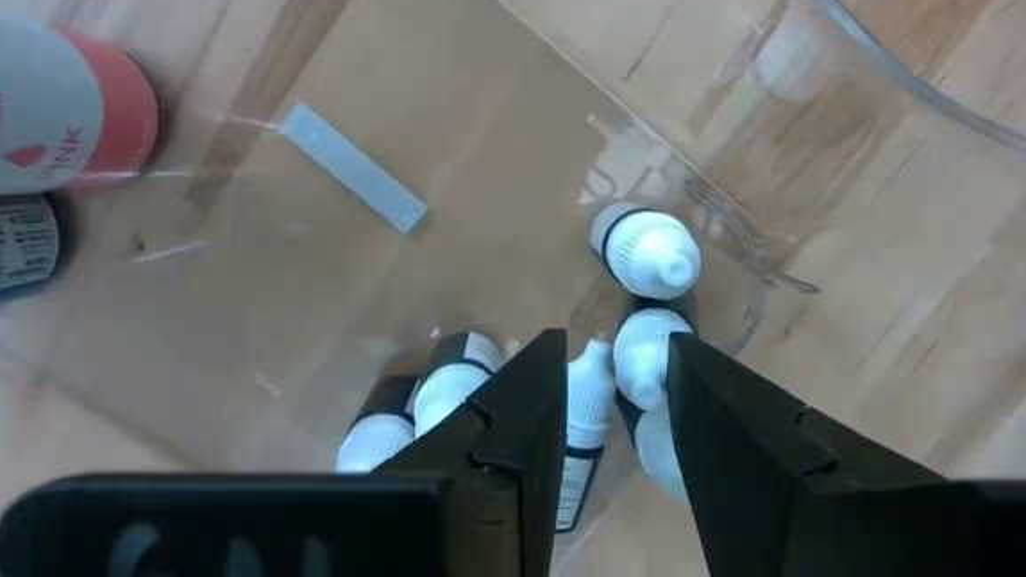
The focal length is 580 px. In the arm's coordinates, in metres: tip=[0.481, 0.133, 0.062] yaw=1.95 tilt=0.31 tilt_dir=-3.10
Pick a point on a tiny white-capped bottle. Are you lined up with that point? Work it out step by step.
Tiny white-capped bottle: pixel (644, 245)
Spot straight below the gripper: (592, 318)
Gap right in the image ≈ 0.003 m
Gap up in the image ≈ 0.022 m
Image right, in the arm's axes = (cos(yaw), sin(yaw)) = (cos(1.95), sin(1.95)) = (-0.370, 0.929)
Image up, in the arm's axes = (-sin(yaw), cos(yaw)) = (-0.929, -0.370)
Move = gap right × image right + gap up × image up = 0.003 × (-0.370, 0.929) + 0.022 × (-0.929, -0.370) = (-0.022, -0.005) m
Target = tip + move = (0.481, 0.133) + (-0.022, -0.005) = (0.459, 0.128) m
Length of the move = √((-0.022)² + (-0.005)²) = 0.023 m
Lined up (within 0.02 m)? 0.023 ≥ 0.02, so no
